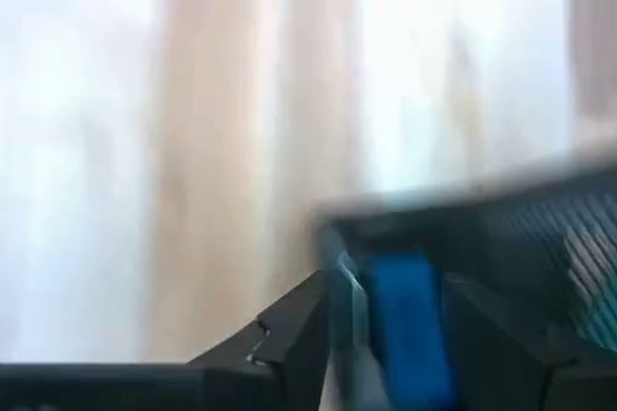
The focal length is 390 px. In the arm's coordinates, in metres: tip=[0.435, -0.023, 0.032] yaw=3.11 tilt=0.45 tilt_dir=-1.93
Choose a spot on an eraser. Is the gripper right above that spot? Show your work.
Eraser: pixel (404, 320)
Where the gripper would land: (364, 275)
Error right in the picture: about 0.013 m
Error up in the picture: about -0.016 m
Picture right, in the arm's axes = (cos(yaw), sin(yaw)) = (cos(3.11), sin(3.11)) = (-1.000, 0.032)
Picture up, in the arm's axes = (-sin(yaw), cos(yaw)) = (-0.032, -1.000)
Move = error right * picture right + error up * picture up = 0.013 * (-1.000, 0.032) + (-0.016) * (-0.032, -1.000) = (-0.012, 0.016) m
Goal = tip + move = (0.435, -0.023) + (-0.012, 0.016) = (0.423, -0.007) m
Distance to move = sqrt((-0.012)^2 + 0.016^2) = 0.02000 m
Lined up (within 0.02 m)? 0.02000 >= 0.02, so no
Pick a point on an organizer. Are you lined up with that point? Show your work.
Organizer: pixel (591, 241)
Where the gripper would land: (364, 275)
Error right in the picture: about 0.099 m
Error up in the picture: about 0.012 m
Picture right, in the arm's axes = (cos(yaw), sin(yaw)) = (cos(3.11), sin(3.11)) = (-1.000, 0.032)
Picture up, in the arm's axes = (-sin(yaw), cos(yaw)) = (-0.032, -1.000)
Move = error right * picture right + error up * picture up = 0.099 * (-1.000, 0.032) + 0.012 * (-0.032, -1.000) = (-0.099, -0.009) m
Goal = tip + move = (0.435, -0.023) + (-0.099, -0.009) = (0.336, -0.032) m
Distance to move = sqrt((-0.099)^2 + (-0.009)^2) = 0.099 m
Lined up (within 0.02 m)? 0.099 >= 0.02, so no
